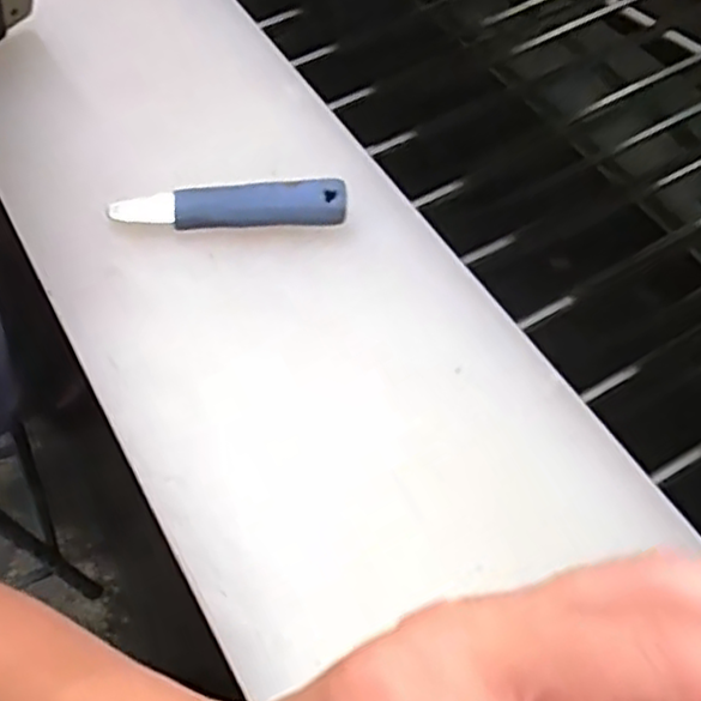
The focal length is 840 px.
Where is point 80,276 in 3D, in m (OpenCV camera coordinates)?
(-0.173, -0.048, 0.524)

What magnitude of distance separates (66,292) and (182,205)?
0.09 meters

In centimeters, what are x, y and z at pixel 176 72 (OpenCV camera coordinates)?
(-16.4, -26.3, 76.8)

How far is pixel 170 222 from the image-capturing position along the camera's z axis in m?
0.54

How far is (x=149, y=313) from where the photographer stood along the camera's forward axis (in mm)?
515

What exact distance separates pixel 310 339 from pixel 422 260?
8.6 cm

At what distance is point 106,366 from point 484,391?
0.23 m

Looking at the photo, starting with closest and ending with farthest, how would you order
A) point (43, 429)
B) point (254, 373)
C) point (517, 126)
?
point (254, 373) < point (517, 126) < point (43, 429)

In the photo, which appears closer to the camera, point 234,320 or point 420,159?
point 234,320

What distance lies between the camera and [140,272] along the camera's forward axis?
0.53 m

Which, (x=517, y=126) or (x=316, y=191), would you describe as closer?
(x=316, y=191)

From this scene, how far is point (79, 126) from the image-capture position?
26.89 inches

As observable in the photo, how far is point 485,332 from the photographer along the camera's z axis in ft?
1.67

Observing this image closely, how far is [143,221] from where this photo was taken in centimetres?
54.4

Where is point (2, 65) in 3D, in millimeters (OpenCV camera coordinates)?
(-284, -234, 652)

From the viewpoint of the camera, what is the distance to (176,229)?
0.54m

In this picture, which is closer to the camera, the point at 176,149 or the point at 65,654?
the point at 65,654

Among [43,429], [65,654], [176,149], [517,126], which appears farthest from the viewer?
[43,429]

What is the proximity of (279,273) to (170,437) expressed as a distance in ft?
0.41

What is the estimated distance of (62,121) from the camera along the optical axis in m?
0.68

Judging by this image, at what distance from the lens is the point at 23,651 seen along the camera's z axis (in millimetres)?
304

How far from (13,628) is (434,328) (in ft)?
0.95

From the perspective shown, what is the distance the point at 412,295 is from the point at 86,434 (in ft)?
2.80
